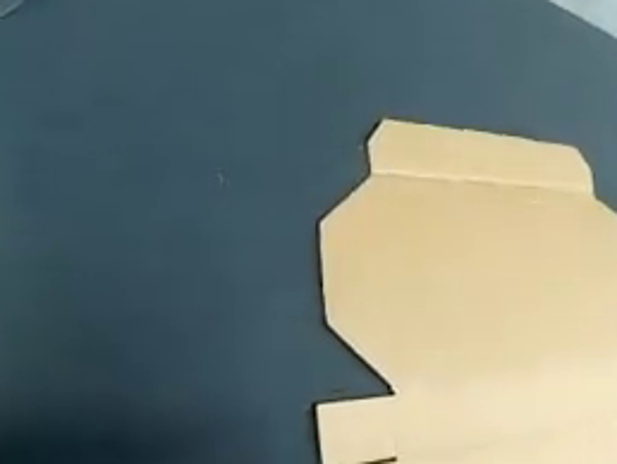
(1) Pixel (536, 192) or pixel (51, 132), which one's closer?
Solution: Pixel (51, 132).
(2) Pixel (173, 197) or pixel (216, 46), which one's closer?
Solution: Pixel (173, 197).
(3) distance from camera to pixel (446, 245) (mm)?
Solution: Around 318 millimeters.
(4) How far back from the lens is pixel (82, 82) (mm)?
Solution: Around 281 millimeters.
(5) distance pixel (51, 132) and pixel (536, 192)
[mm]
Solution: Around 344 millimeters.
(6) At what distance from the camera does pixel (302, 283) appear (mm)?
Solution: Around 281 millimeters.
